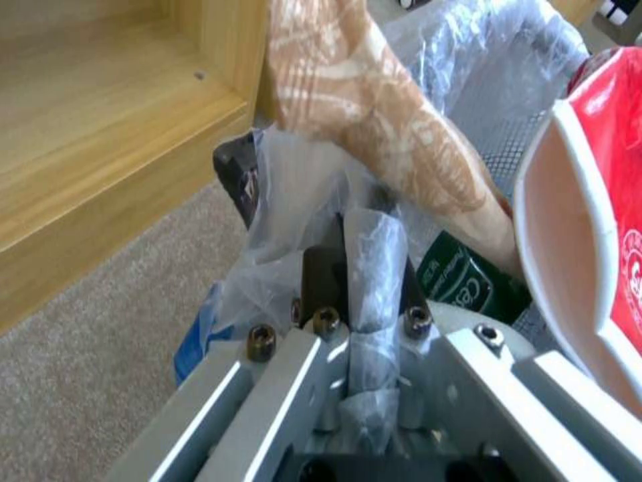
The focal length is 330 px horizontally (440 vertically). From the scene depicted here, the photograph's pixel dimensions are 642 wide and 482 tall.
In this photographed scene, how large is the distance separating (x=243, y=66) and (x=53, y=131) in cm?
23.4

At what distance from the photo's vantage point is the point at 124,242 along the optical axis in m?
0.406

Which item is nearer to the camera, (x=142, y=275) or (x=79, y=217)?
(x=79, y=217)

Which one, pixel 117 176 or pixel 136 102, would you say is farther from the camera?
pixel 136 102

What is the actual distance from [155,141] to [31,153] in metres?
0.116

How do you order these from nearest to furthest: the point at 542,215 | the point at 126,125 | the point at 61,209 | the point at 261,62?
the point at 542,215
the point at 61,209
the point at 126,125
the point at 261,62

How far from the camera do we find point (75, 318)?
35.6cm

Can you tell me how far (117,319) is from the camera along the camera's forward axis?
37.1 centimetres

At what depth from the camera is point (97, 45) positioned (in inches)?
16.72

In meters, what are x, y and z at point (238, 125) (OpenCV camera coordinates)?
(-0.122, -0.132, 0.487)

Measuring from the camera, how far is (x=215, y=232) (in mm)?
467

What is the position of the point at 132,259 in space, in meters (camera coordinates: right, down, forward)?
(-0.236, 0.015, 0.408)

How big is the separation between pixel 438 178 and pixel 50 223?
35.4 centimetres

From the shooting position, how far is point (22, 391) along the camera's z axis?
313mm

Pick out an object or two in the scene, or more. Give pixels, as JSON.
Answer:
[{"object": "green-label bottle", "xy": [462, 284]}]

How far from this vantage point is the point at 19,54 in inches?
14.70

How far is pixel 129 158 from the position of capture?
1.190ft

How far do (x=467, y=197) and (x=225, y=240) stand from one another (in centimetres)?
40.8
